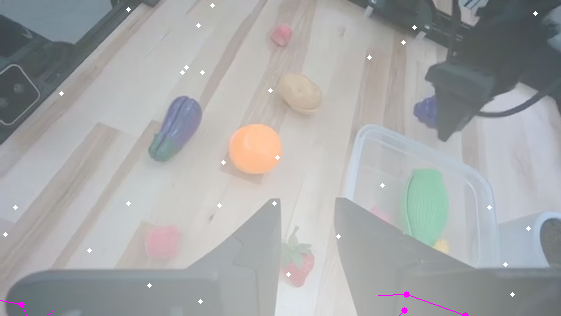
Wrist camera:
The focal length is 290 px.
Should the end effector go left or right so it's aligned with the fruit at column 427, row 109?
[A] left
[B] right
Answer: B
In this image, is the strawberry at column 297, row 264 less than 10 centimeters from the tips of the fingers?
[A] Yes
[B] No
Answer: B
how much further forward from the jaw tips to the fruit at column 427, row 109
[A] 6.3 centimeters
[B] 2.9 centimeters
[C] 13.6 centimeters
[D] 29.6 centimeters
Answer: D
